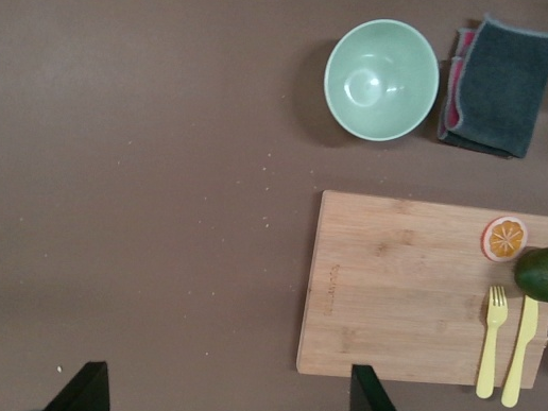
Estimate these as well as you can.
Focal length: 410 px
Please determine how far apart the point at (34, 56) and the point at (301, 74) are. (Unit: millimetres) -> Around 294 millimetres.
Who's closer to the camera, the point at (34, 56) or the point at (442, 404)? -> The point at (34, 56) is in front.
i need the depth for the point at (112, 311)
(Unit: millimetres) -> 498 millimetres, roughly.
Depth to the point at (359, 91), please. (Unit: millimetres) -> About 470 millimetres.
